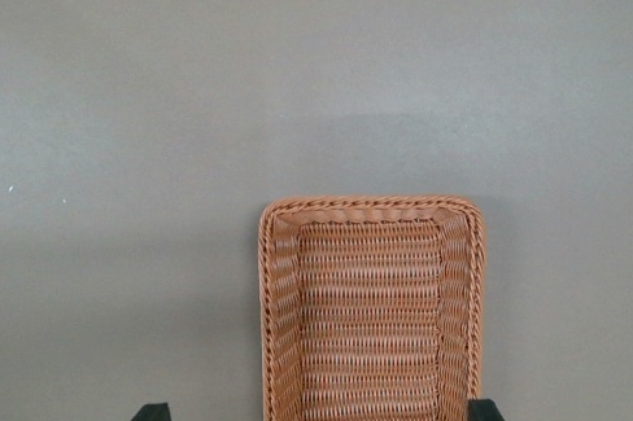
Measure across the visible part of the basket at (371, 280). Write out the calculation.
Actual span ≈ 24.0 cm
Opposite edges: (263, 344), (480, 341)
Apparent span = √((480 − 263)² + (344 − 341)²) = 217 px
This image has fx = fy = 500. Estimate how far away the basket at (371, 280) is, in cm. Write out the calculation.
Distance from the camera = focal length × actual span / apparent span = 500 × 24.0 / 217 = 55.3 cm
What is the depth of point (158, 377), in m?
0.619
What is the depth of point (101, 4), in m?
0.572
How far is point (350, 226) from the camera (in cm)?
59.3
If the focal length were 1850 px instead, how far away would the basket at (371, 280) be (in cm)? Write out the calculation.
Distance from the camera = focal length × actual span / apparent span = 1850 × 24.0 / 217 = 204.6 cm
